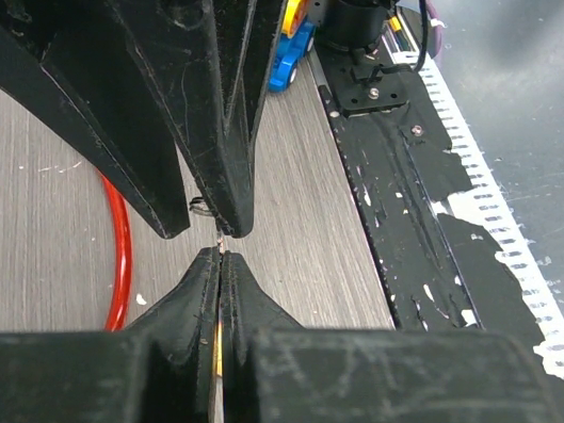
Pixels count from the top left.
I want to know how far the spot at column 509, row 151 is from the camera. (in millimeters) About 456 mm
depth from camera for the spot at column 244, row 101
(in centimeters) About 13.6 cm
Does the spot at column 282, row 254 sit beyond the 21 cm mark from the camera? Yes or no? Yes
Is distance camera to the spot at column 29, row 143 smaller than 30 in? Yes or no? Yes
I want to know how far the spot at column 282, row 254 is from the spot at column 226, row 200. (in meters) About 0.263 m
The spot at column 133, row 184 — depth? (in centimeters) About 12.3 cm
